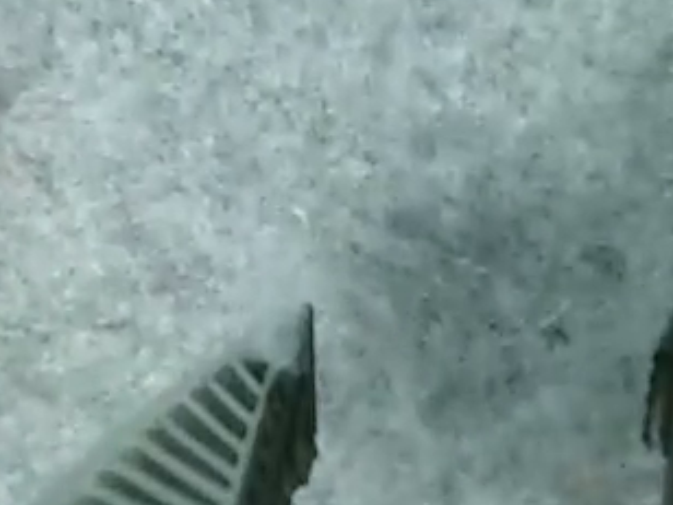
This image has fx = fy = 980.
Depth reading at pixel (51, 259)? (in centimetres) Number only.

13.9

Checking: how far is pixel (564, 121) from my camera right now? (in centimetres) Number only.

12.7

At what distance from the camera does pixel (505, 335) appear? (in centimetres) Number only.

13.7

